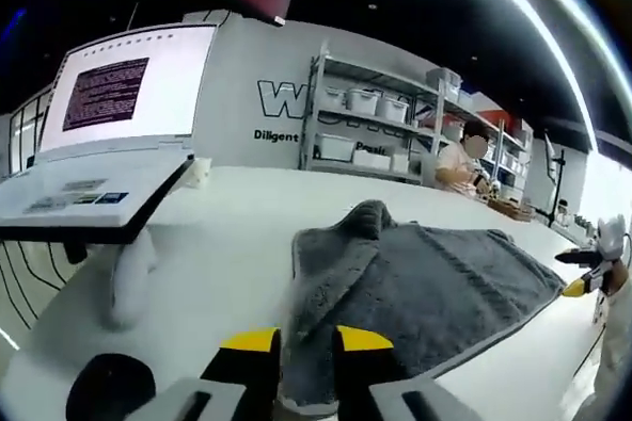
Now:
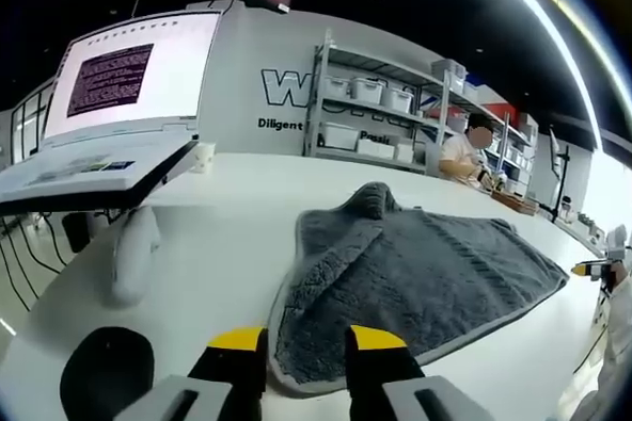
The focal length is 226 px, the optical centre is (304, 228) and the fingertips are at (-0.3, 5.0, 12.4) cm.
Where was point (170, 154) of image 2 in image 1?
[165, 179]
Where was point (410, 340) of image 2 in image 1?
[405, 359]
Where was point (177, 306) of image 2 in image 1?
[175, 330]
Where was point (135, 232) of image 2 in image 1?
[131, 254]
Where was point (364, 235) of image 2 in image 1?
[361, 256]
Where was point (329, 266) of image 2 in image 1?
[327, 290]
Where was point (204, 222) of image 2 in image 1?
[200, 241]
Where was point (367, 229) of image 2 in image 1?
[364, 250]
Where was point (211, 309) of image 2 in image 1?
[209, 333]
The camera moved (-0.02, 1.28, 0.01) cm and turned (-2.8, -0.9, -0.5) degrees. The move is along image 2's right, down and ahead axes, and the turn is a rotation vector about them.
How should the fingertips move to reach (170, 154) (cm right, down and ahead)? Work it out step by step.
In image 1: (165, 179)
Lens distortion: too large to triangulate
Depth by eye ≈ 15.8 cm
Right of the camera ≈ -11.3 cm
Down from the camera ≈ -6.3 cm
Offset = (right, down, depth) − fingertips = (-11.3, -6.3, 15.8) − (-0.3, 5.0, 12.4) = (-11.0, -11.3, 3.4) cm
If I closed now, would that point be between the fingertips? no
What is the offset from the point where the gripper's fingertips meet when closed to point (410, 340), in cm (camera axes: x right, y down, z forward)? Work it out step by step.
In image 1: (405, 359)
Lens distortion: too large to triangulate
Depth by eye ≈ 15.1 cm
Right of the camera ≈ 8.5 cm
Down from the camera ≈ 9.0 cm
Offset = (right, down, depth) − fingertips = (8.5, 9.0, 15.1) − (-0.3, 5.0, 12.4) = (8.8, 4.0, 2.7) cm
If I closed now, would that point be between the fingertips? no
